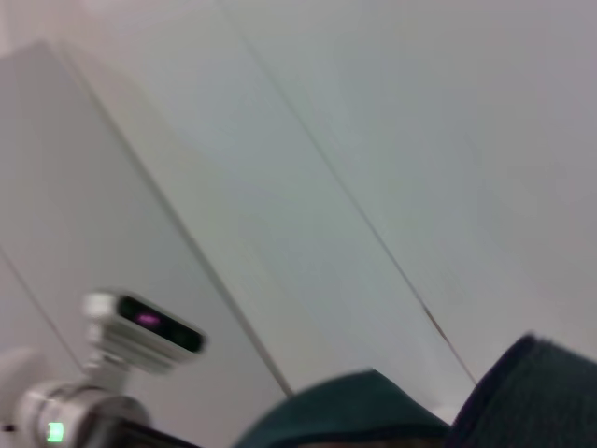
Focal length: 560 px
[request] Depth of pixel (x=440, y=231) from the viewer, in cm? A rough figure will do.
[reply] 57 centimetres
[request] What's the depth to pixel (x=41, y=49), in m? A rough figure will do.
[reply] 1.37 metres
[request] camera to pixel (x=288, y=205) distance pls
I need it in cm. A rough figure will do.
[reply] 81 centimetres
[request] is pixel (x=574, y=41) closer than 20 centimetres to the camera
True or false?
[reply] false
